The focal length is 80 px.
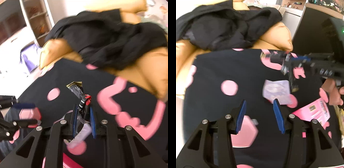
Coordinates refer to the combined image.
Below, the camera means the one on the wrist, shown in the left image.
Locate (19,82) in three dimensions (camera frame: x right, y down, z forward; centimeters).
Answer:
(-137.0, -3.6, 128.9)

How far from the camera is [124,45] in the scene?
1.003 feet

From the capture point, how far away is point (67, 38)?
0.361 m

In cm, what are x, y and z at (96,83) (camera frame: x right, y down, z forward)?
(3.9, -0.1, 24.3)

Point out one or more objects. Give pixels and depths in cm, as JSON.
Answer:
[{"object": "purple bag", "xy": [29, 58], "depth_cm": 126.6}]

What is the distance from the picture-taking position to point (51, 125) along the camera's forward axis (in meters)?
0.180

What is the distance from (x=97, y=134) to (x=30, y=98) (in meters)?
0.274

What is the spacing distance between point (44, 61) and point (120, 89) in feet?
1.430

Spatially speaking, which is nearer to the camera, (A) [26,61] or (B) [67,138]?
(B) [67,138]

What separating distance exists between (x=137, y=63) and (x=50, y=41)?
49.2 cm

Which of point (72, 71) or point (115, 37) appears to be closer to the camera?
point (72, 71)

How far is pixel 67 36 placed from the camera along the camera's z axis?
13.88 inches

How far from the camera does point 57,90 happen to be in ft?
0.813

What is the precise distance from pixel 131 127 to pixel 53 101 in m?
0.215

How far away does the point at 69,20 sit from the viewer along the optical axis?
333mm

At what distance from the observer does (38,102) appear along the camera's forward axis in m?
0.229

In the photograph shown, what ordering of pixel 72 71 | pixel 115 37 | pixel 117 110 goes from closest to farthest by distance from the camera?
pixel 117 110 < pixel 72 71 < pixel 115 37

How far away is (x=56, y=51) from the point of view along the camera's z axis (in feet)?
1.414
